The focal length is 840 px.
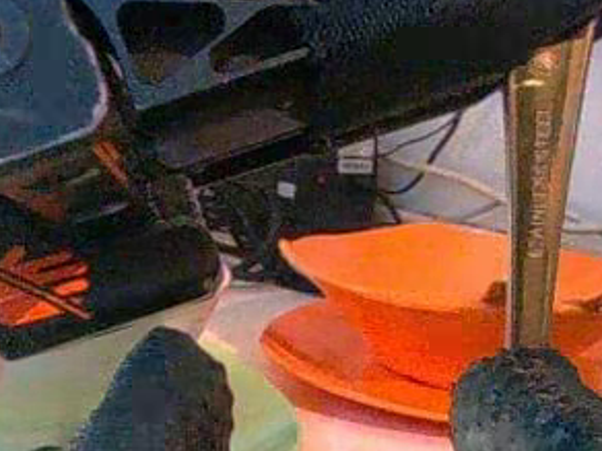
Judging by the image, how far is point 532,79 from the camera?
11.0cm

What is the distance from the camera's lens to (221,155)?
105mm

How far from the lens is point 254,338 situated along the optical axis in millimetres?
479

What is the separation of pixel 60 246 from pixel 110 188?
0.039 feet

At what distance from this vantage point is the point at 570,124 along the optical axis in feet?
0.372

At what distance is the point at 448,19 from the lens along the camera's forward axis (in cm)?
10.2

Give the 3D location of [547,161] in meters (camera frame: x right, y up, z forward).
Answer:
(0.033, 0.008, 0.114)

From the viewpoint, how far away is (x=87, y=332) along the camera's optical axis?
99 mm

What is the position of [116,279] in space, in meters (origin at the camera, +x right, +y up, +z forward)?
(-0.022, -0.007, 0.098)

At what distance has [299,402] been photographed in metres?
0.384

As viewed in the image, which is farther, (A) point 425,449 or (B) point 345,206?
(B) point 345,206

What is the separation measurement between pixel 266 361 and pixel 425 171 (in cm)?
34.6

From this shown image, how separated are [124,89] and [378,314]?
0.933ft

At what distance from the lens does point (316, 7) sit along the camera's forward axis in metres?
0.100

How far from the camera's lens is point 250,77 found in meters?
0.097

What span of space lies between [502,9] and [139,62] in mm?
45

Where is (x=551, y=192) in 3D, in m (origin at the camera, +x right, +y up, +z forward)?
(0.035, 0.004, 0.115)

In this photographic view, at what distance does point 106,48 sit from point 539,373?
0.062m
